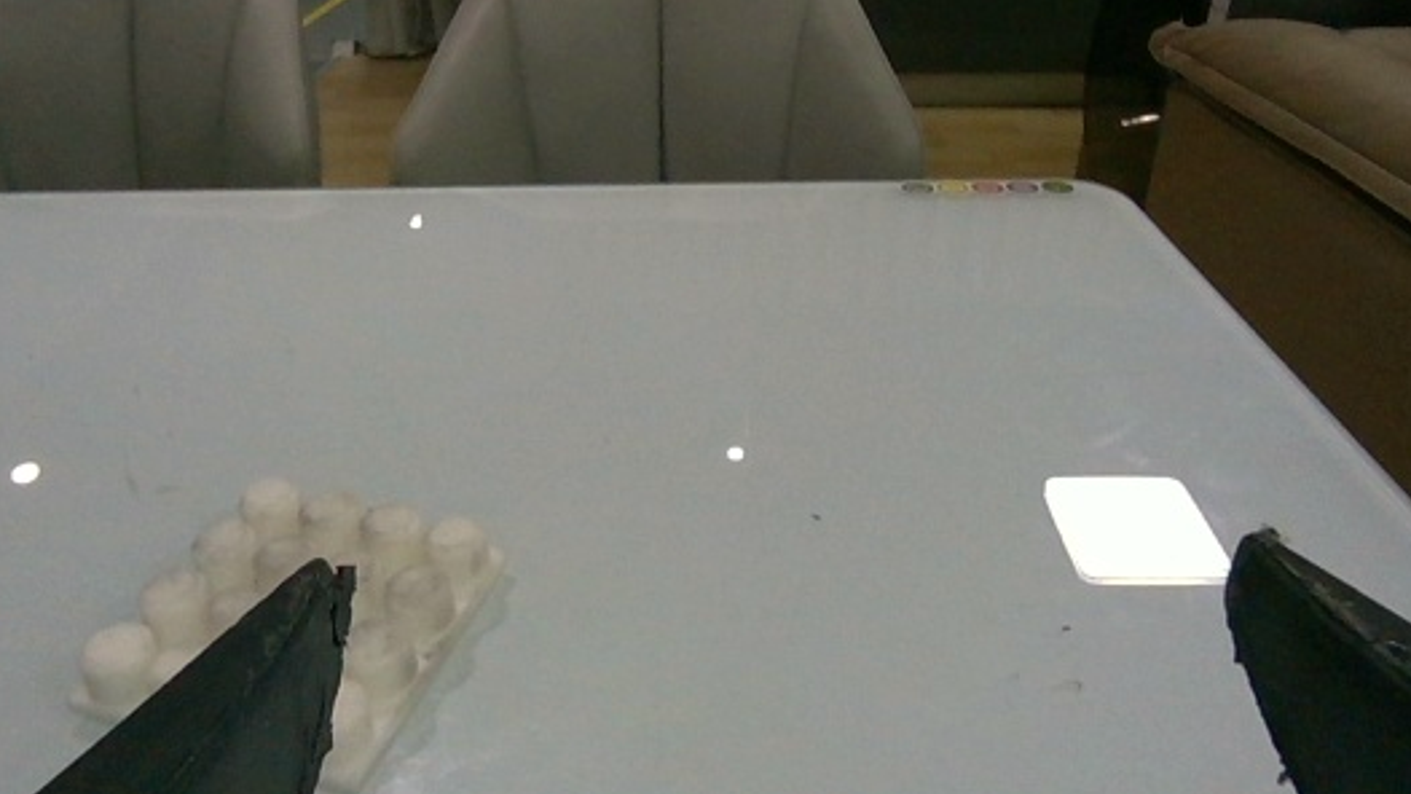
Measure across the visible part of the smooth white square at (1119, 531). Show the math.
Real size ≈ 7.3 cm
Endpoints: (1058, 531), (1211, 531)
Size in pixels = 1211 - 1058 = 153 px
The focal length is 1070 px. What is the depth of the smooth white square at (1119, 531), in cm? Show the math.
Distance = focal length · real size / size in pixels = 1070 · 7.3 / 153 = 51.1 cm
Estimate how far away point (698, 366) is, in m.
0.65
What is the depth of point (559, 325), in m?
0.69
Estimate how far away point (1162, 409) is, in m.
0.59
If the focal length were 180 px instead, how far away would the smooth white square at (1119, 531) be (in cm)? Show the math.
Distance = focal length · real size / size in pixels = 180 · 7.3 / 153 = 8.6 cm
